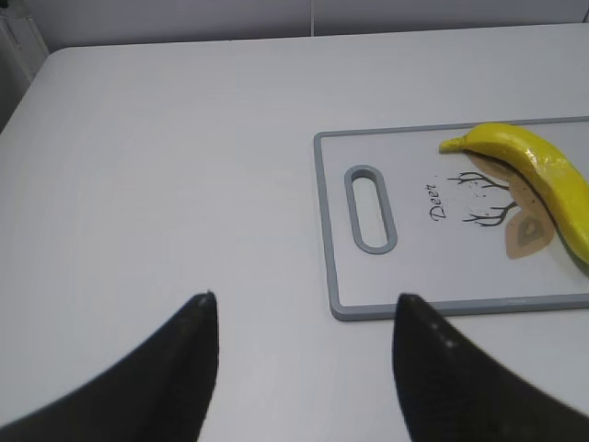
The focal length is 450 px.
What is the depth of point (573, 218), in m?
0.394
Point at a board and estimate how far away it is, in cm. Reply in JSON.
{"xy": [473, 243], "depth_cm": 41.0}
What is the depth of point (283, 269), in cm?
40.8
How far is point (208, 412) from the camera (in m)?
0.332
